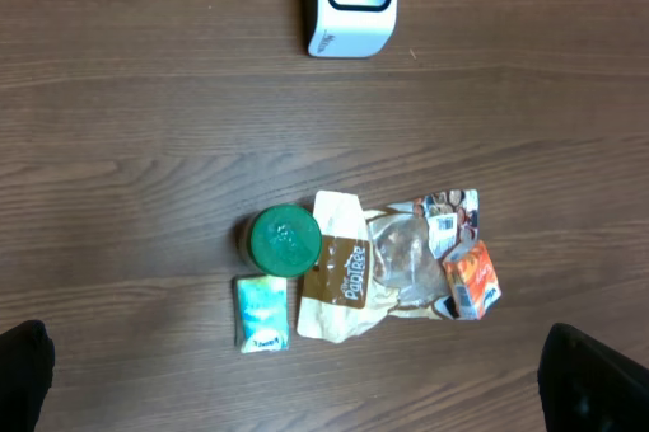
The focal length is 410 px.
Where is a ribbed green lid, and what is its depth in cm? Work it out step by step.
Pixel: (285, 234)
Edge pixels: (250, 240), (321, 240)
Span in the image = 321 - 250 = 71 px
Physical span ≈ 6.5 cm
Depth = focal length × physical span / span in the image = 410 × 6.5 / 71 = 37.5 cm
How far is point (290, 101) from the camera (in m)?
0.47
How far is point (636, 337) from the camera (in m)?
0.55
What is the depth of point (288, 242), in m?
0.37
